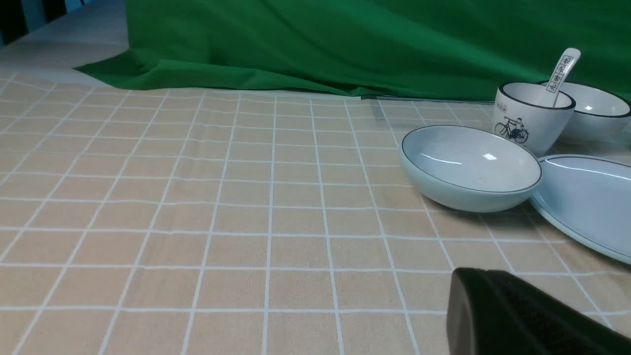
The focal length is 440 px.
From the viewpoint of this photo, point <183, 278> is 311 millimetres away.
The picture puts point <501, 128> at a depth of 473 millimetres.
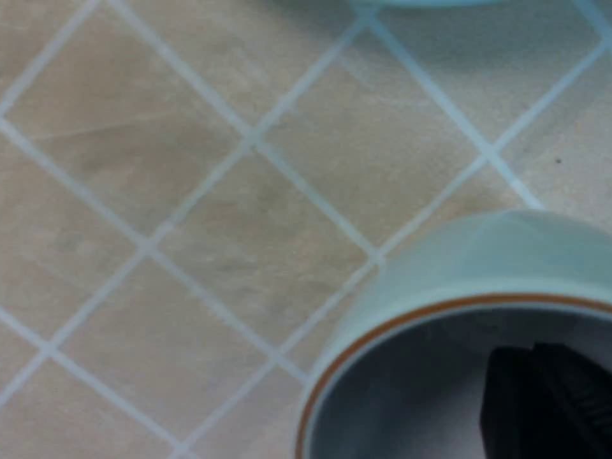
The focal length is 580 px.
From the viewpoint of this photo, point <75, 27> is 138 millimetres away.
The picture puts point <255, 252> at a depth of 156 millimetres.
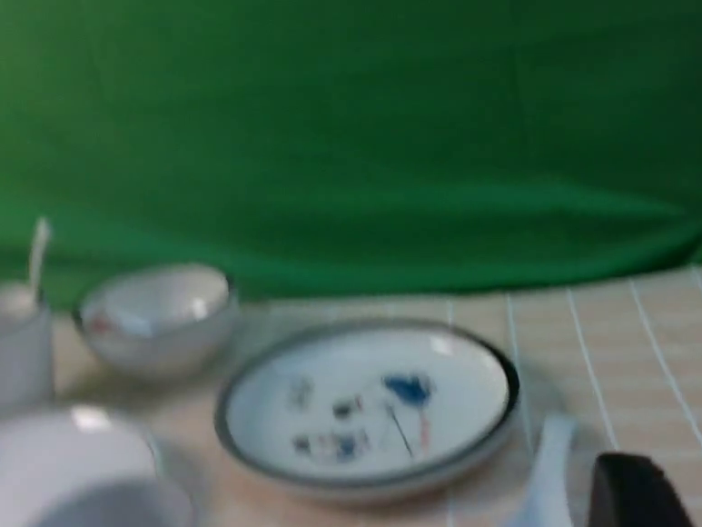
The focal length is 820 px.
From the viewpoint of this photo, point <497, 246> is 673 millimetres away.
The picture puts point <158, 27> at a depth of 658 millimetres.
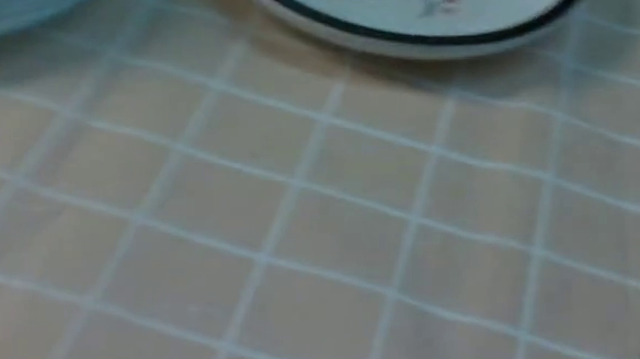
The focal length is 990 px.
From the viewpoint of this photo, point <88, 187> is 369 millimetres away.
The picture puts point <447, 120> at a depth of 420 millimetres.
